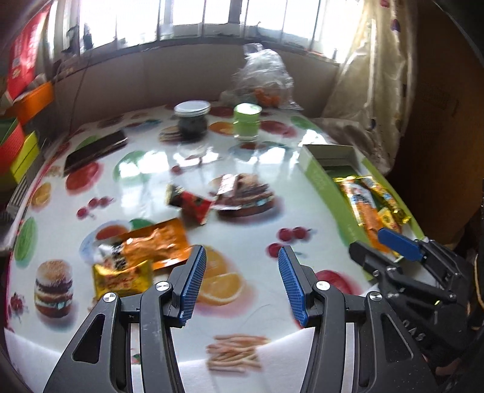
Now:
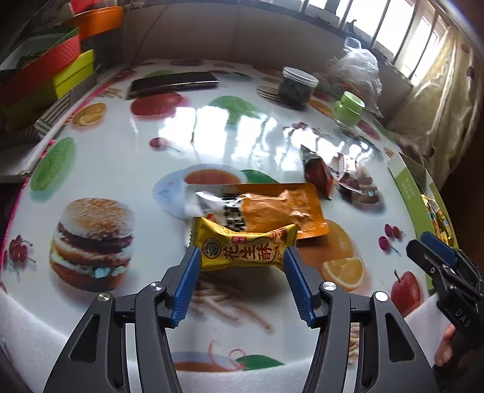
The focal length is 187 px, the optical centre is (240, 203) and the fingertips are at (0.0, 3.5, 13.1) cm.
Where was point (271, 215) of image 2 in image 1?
[142, 252]
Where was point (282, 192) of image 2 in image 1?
[153, 231]
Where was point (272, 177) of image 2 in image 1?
[152, 220]
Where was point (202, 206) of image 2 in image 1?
[102, 254]
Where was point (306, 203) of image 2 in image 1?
[173, 235]
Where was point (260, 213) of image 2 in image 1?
[135, 252]
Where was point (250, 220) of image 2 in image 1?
[129, 258]
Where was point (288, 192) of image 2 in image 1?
[157, 230]
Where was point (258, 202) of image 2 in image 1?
[133, 245]
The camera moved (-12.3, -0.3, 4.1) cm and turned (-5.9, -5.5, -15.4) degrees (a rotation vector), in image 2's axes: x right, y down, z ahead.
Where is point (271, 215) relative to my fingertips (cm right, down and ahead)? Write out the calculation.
Same point in image 1: (142, 252)
Lens distortion: too large to triangulate
Depth by eye ≈ 15.0 cm
Right of the camera = (x - centre x) * depth / focal length = (271 - 240) * 15.0 / 187 = 2.5 cm
Down from the camera = (y - centre y) * depth / focal length = (215 - 203) * 15.0 / 187 = 1.0 cm
From the fingertips = (right, down, depth) - fingertips = (2.5, 1.0, 15.0) - (0.0, 3.5, 13.1) = (2.5, -2.5, 1.9) cm
Would the fingertips close on that exact spot? no
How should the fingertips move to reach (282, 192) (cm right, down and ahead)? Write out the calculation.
Same point in image 1: (153, 231)
Lens distortion: too large to triangulate
Depth by eye ≈ 16.7 cm
Right of the camera = (x - centre x) * depth / focal length = (282 - 240) * 16.7 / 187 = 3.8 cm
Down from the camera = (y - centre y) * depth / focal length = (192 - 203) * 16.7 / 187 = -1.0 cm
From the fingertips = (right, down, depth) - fingertips = (3.8, -1.0, 16.7) - (0.0, 3.5, 13.1) = (3.8, -4.5, 3.6) cm
Would the fingertips close on that exact spot? no
